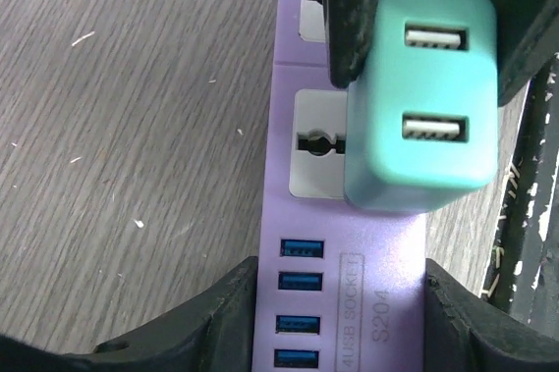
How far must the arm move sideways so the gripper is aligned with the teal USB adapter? right 17 mm
